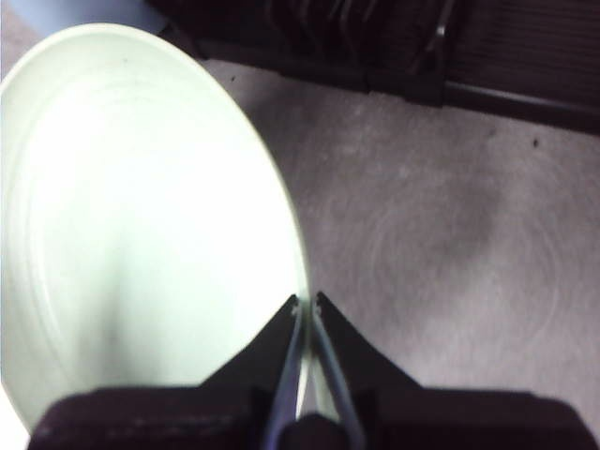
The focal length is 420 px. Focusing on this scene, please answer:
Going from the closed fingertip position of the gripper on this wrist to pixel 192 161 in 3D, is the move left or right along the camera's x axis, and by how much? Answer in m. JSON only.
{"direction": "left", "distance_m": 0.043}

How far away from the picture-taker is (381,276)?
27.4 centimetres

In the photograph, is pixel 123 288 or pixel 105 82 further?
pixel 123 288

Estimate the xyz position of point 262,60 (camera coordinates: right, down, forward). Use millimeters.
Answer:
(-32, -119, 309)

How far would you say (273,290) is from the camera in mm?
148

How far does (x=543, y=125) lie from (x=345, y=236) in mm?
135

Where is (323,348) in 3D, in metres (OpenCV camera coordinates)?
(0.004, 0.029, 0.097)

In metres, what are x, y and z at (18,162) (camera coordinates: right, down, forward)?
(-0.129, -0.027, 0.189)

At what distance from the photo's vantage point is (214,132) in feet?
0.488

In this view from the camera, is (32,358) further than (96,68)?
Yes

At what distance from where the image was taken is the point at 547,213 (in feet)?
0.793

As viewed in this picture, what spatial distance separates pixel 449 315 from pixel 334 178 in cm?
11.6

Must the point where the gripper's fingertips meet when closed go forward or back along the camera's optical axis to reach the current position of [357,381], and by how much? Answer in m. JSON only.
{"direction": "back", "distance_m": 0.052}

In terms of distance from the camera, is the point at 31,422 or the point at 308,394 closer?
the point at 31,422

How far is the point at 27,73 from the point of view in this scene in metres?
0.162

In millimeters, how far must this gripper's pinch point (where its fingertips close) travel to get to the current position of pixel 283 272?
16

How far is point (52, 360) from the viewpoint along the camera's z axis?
197 millimetres

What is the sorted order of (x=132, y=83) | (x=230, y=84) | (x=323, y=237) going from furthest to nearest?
(x=230, y=84), (x=323, y=237), (x=132, y=83)

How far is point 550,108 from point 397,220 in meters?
0.105

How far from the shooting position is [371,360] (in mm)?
90

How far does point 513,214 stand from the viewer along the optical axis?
0.814 ft

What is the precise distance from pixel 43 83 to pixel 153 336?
0.364ft

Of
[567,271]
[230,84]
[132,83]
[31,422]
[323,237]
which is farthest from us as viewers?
[230,84]

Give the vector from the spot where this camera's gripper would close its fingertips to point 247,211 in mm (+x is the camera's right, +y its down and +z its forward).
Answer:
(-21, -30, 17)

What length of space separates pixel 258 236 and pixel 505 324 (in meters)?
0.171

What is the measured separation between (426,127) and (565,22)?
0.308 feet

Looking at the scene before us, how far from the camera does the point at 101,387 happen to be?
0.628ft
